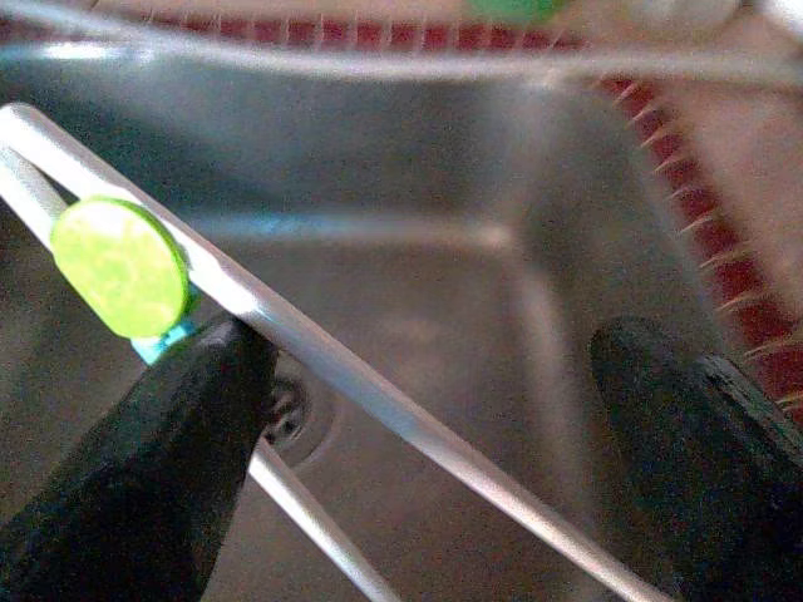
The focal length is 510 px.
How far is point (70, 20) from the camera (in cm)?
28.2
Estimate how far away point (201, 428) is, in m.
0.07
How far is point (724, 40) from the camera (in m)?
0.28
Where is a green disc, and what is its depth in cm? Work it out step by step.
Pixel: (122, 266)
Opposite edges: (73, 203), (186, 336)
Size in the image = √((186 − 73)² + (336 − 203)²) = 175 px
True size ≈ 2.7 cm
Distance = focal length × true size ÷ size in the image = 510 × 2.7 ÷ 175 = 7.9 cm
